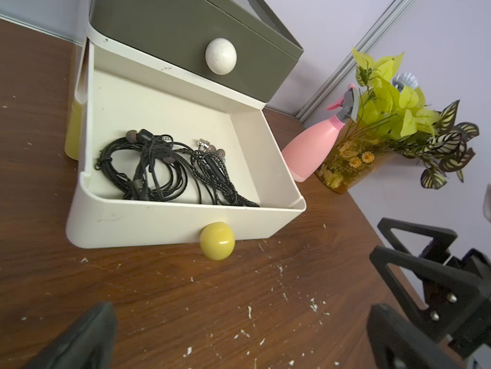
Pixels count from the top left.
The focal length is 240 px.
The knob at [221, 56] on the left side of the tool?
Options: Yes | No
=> Yes
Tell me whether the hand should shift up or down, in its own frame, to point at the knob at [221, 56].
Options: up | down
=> up
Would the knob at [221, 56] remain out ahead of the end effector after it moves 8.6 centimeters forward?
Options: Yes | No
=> Yes
